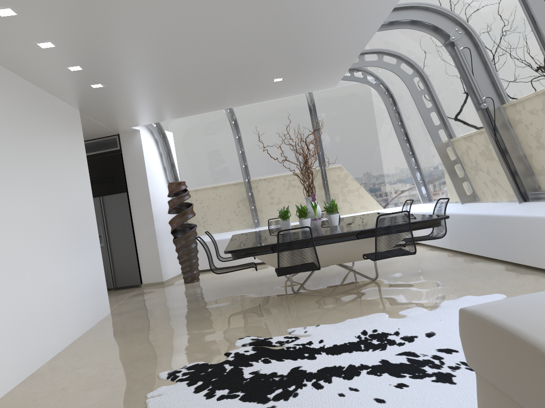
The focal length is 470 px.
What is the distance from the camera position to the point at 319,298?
5528 mm

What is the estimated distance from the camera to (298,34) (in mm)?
4958

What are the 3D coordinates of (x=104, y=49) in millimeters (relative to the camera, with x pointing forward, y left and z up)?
(4553, 1625, 1491)

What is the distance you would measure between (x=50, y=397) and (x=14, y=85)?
3078 mm

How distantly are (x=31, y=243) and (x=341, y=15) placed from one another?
377 centimetres

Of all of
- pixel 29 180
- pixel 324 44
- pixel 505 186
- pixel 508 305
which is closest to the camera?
pixel 508 305

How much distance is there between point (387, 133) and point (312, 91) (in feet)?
6.72

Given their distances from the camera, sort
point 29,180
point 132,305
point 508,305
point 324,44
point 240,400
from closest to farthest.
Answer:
point 508,305
point 240,400
point 29,180
point 324,44
point 132,305

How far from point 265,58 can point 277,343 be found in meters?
3.34

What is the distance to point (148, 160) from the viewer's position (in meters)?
8.88

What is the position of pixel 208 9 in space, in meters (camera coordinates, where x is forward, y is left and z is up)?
(4.02, 0.55, 1.66)

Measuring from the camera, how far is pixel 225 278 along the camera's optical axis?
8335mm

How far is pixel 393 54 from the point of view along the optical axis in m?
7.18

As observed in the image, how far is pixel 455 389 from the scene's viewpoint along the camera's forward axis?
2617 mm

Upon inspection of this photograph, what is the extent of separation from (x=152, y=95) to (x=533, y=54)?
4.63 meters

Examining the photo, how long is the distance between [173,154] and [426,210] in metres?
5.07

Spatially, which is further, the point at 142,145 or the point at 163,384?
the point at 142,145

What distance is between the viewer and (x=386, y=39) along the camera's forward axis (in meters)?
6.70

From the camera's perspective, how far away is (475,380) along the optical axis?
106 inches

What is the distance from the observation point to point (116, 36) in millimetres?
4280

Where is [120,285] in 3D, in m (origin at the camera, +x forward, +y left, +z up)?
(8.90, 2.86, -1.53)

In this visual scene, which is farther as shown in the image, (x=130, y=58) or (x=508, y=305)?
(x=130, y=58)
